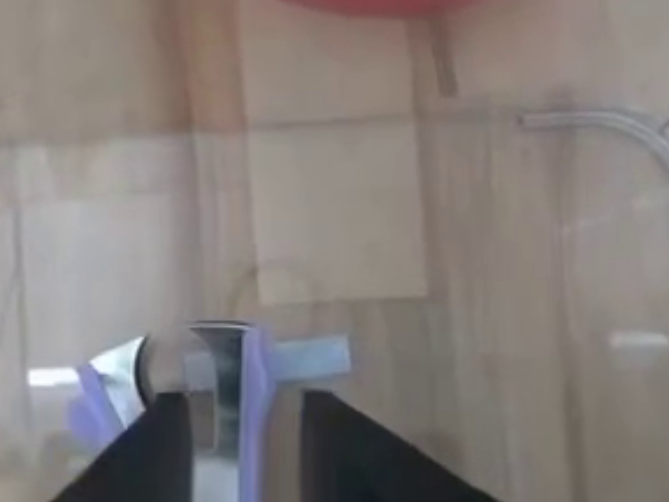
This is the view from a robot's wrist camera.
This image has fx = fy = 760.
In this picture, how far from the camera is the point at x=384, y=59? A rough figure will do. Write numbers in words.
Answer: Twenty centimetres
I want to know how far the point at x=245, y=333 is from the camera. A rough figure will do. Write numbers in words.
Answer: Sixteen centimetres
how far away is the point at x=117, y=291 from the camera in this shot
A rough figure will do. Write numbers in words.
Answer: Eighteen centimetres
What depth would a depth sensor at the camera report for the point at x=581, y=163? A rough figure will do. Write numbers in words.
Answer: Twenty centimetres
